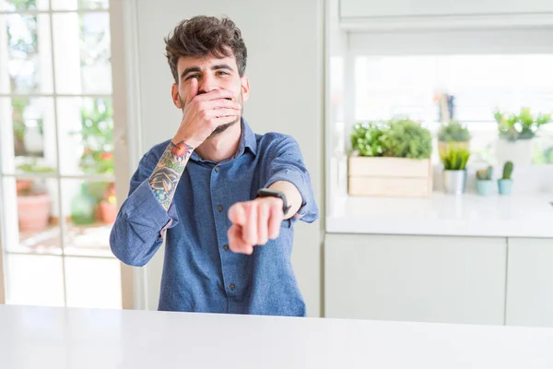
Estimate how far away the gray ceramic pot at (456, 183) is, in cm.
284.4
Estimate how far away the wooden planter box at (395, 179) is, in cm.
269.3
